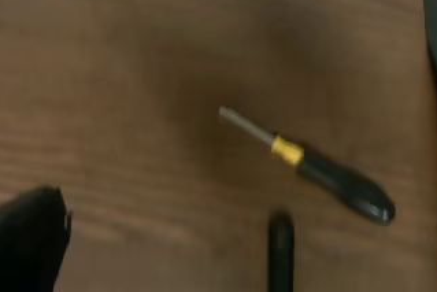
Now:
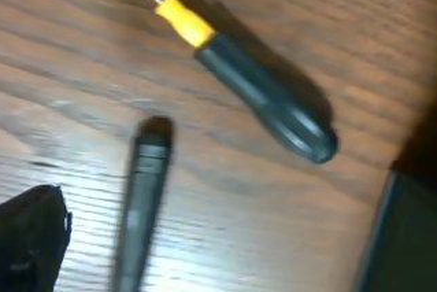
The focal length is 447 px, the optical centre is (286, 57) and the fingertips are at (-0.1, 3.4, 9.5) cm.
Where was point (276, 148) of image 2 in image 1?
[356, 220]
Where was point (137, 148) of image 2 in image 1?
[271, 234]
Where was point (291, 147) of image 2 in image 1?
[364, 215]
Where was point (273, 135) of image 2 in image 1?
[351, 209]
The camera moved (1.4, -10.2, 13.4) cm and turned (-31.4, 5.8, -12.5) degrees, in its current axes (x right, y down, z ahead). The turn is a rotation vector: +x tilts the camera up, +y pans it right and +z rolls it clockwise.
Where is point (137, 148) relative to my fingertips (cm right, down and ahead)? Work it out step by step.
In image 1: (271, 234)
Lens distortion: small
Without the rotation = (271, 234) rotated by (31.4, -5.8, 12.5) degrees = (217, -30)
Disparity in y = -30 − 148 = -178 px
Pixels from centre = -30 − 57 = -87 px
Depth = (focal length × move down − pixels from centre × move ahead) ÷ disparity = (447 × (-10.2) − (-87) × 13.4) ÷ (-178) = (-4559.4 − (-1165.8)) ÷ (-178) = -3393.6 ÷ (-178) = 19.1 cm
Right of the camera = (x − centre x) × depth ÷ focal length = (137 − 286) × 19.1 ÷ 447 = -6.4 cm
Down from the camera = (y − centre y) × depth ÷ focal length = (148 − 57) × 19.1 ÷ 447 = 3.9 cm
Offset = (right, down, depth) − fingertips = (-6.4, 3.9, 19.1) − (-0.1, 3.4, 9.5) = (-6.3, 0.5, 9.6) cm
Is that point where the fingertips would close? no
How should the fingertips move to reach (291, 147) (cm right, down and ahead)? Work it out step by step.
In image 1: (364, 215)
Lens distortion: small
Without the rotation = (364, 215) rotated by (31.4, -5.8, 12.5) degrees = (307, -28)
Disparity in y = -28 − 147 = -175 px
Pixels from centre = -28 − 57 = -85 px
Depth = (focal length × move down − pixels from centre × move ahead) ÷ disparity = (447 × (-10.2) − (-85) × 13.4) ÷ (-175) = (-4559.4 − (-1139)) ÷ (-175) = -3420.4 ÷ (-175) = 19.5 cm
Right of the camera = (x − centre x) × depth ÷ focal length = (291 − 286) × 19.5 ÷ 447 = 0.2 cm
Down from the camera = (y − centre y) × depth ÷ focal length = (147 − 57) × 19.5 ÷ 447 = 3.9 cm
Offset = (right, down, depth) − fingertips = (0.2, 3.9, 19.5) − (-0.1, 3.4, 9.5) = (0.3, 0.5, 10.0) cm
Is that point where the fingertips would close? no
